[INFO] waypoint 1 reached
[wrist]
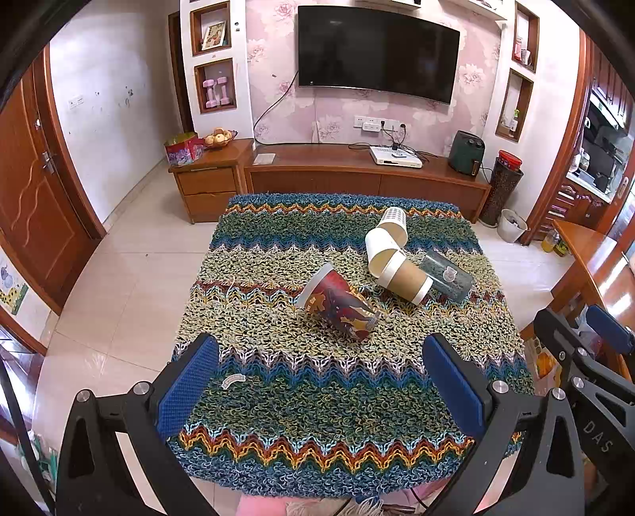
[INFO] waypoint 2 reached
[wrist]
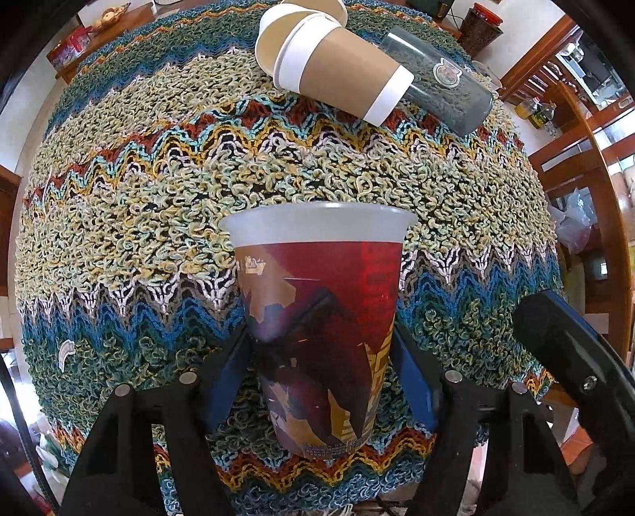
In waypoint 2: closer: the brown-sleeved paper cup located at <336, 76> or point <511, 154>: The brown-sleeved paper cup located at <336, 76>.
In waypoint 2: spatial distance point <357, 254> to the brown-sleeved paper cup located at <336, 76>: 12 cm.
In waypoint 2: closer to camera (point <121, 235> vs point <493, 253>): Point <121, 235>.
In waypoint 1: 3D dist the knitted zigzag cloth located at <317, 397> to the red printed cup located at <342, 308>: 14 cm.
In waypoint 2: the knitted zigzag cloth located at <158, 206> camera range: 14 cm.
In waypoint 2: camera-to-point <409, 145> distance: 18 cm.
